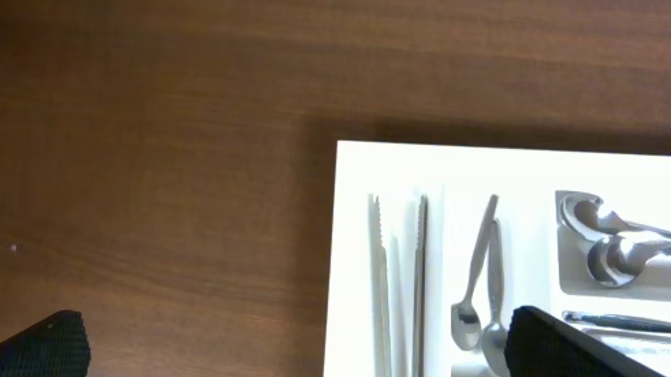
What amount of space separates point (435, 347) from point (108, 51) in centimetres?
44.0

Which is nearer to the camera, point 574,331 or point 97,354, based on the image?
point 574,331

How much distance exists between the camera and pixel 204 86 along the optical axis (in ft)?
1.479

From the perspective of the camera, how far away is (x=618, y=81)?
1.453 feet

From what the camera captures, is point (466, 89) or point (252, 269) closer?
point (252, 269)

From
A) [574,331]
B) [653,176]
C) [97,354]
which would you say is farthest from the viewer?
[97,354]

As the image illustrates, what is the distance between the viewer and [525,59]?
0.450 m

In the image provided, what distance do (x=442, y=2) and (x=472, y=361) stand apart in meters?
0.349

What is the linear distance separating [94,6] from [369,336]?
1.503 ft

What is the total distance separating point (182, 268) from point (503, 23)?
401 millimetres

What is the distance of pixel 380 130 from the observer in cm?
43.8

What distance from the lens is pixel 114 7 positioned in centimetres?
47.2

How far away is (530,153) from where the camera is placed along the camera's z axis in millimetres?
377

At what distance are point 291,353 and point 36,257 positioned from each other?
0.270 m

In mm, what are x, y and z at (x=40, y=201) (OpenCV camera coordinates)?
(-302, 13, 429)

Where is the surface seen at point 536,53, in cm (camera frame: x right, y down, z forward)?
(19.8, -13.4, 45.0)

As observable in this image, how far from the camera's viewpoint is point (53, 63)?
1.509ft

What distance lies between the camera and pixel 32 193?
43.1 cm

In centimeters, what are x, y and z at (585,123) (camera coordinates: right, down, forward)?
(23.5, -6.2, 43.5)

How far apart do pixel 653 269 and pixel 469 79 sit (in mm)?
231

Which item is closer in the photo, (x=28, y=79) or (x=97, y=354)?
(x=97, y=354)

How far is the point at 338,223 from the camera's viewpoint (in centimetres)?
37.1

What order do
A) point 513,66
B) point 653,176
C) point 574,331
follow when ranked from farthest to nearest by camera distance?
point 513,66 → point 653,176 → point 574,331
